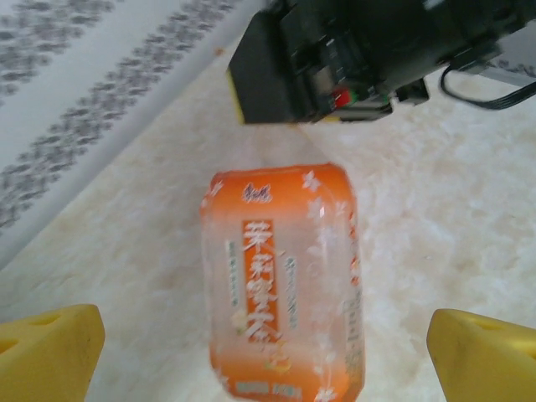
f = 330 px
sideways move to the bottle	right 10 mm
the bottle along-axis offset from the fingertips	76 mm
